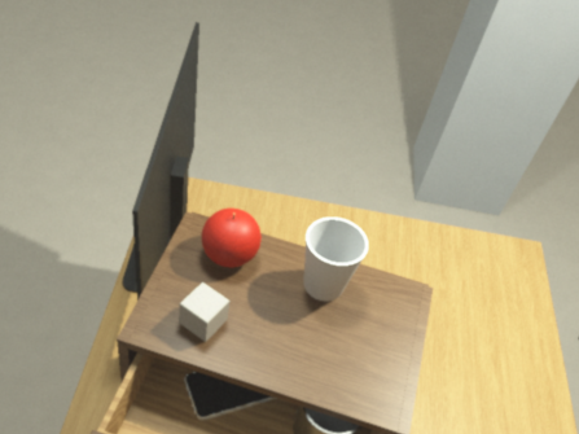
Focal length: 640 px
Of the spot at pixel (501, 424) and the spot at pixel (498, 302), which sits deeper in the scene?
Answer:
The spot at pixel (498, 302).
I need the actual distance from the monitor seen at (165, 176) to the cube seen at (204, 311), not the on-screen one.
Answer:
About 41.6 cm.
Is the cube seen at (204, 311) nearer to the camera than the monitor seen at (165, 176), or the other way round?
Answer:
The cube.
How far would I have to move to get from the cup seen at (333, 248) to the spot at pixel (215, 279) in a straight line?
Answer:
About 17.1 cm.
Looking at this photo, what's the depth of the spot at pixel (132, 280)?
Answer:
About 135.9 cm.
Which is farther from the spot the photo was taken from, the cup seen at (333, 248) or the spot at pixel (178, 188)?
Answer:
The spot at pixel (178, 188).
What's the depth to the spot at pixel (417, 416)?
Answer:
About 125.1 cm.
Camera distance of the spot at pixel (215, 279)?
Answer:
About 89.6 cm.
